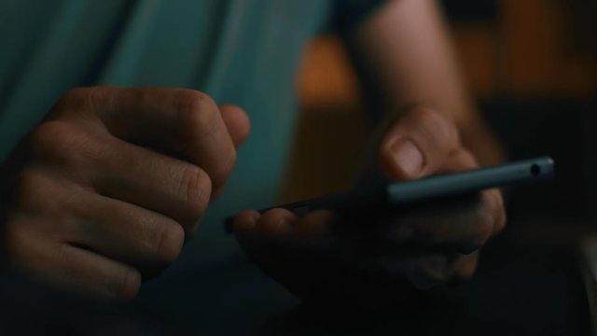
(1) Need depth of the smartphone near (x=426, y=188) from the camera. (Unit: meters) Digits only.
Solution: 0.517
